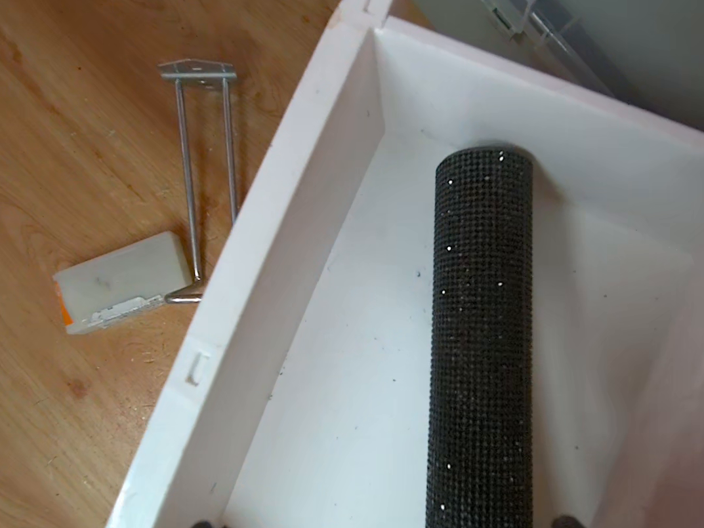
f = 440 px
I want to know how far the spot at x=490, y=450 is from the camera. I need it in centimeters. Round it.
15 cm
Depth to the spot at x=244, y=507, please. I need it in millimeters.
180 mm
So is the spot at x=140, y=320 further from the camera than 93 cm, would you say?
no
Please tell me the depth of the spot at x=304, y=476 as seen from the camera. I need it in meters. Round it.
0.18 m
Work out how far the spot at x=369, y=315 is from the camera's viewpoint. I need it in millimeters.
186 mm
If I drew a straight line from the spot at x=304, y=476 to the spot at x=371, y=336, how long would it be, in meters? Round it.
0.06 m
